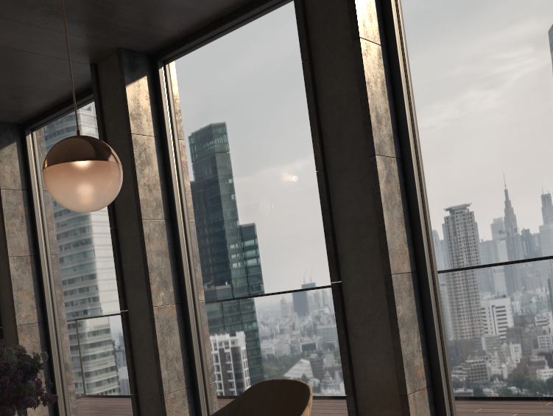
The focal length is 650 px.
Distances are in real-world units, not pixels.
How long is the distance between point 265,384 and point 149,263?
2.04 meters

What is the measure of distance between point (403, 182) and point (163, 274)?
193 centimetres

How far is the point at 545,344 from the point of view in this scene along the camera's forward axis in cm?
297

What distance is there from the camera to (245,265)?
4271 millimetres

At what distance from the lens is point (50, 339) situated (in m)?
5.80

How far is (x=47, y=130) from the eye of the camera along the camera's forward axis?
5.87 meters

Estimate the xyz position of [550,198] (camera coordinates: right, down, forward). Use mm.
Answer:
(1268, -43, 2986)

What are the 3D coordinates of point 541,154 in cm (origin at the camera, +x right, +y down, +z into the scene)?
(123, -25, 302)

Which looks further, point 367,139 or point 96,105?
point 96,105

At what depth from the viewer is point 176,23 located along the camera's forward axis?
440cm

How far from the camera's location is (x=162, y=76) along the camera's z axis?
482cm

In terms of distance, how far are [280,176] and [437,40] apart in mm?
1240

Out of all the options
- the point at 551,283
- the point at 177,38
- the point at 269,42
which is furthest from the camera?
the point at 177,38

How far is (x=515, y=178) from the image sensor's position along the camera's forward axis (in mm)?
3101

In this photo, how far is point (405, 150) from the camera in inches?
136

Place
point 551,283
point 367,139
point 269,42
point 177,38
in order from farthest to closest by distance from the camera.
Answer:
1. point 177,38
2. point 269,42
3. point 367,139
4. point 551,283

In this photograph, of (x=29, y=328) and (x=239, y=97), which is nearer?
(x=239, y=97)

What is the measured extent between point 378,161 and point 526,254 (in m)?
0.85

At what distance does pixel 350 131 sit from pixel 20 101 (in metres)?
3.27

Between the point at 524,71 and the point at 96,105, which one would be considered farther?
the point at 96,105

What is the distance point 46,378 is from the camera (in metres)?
5.77

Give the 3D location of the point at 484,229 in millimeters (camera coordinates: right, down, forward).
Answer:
(1032, 103, 3191)

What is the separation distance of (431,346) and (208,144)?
2094mm
